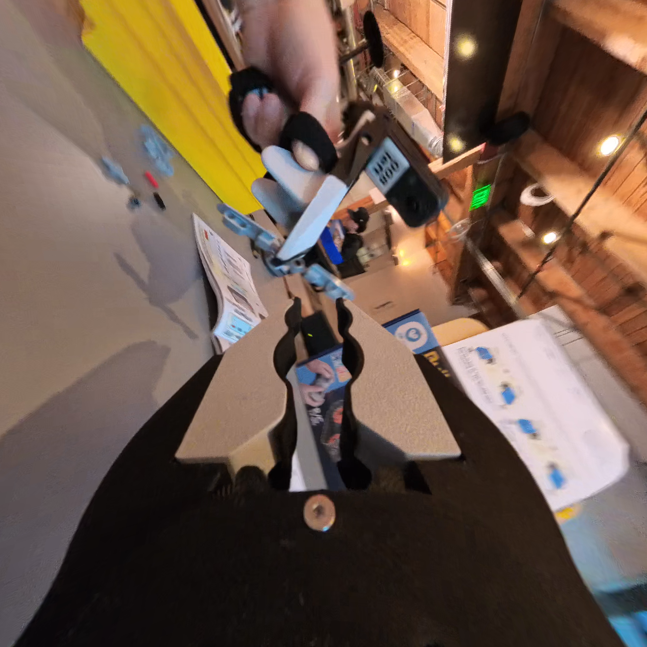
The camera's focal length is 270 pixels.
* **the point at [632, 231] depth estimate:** 2.51m
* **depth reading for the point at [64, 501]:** 0.12m
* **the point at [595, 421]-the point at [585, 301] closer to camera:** The point at [595, 421]
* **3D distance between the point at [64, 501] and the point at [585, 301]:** 4.90m
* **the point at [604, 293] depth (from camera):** 3.26m
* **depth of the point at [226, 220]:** 0.16m
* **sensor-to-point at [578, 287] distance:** 3.59m
